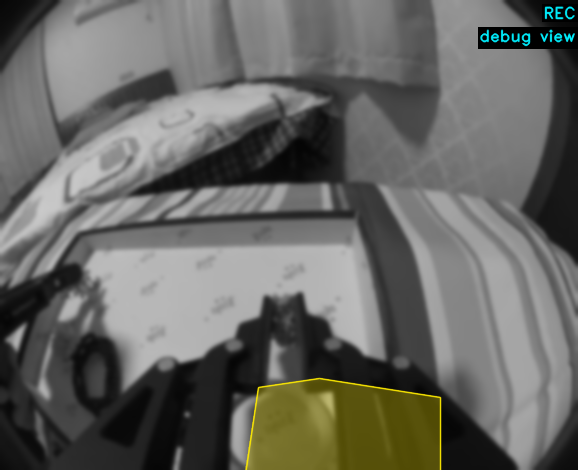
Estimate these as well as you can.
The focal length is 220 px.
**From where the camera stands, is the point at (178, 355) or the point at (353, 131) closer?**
The point at (178, 355).

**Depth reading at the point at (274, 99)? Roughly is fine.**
~23 in.

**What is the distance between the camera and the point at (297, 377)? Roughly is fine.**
~5 in.

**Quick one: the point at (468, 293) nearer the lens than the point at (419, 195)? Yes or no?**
Yes.

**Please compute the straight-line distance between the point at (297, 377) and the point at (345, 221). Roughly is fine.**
~5 in.

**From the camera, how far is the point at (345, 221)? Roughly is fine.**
~7 in.

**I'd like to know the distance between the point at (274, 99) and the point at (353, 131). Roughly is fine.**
~12 in.

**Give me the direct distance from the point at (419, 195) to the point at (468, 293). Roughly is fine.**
~7 in.

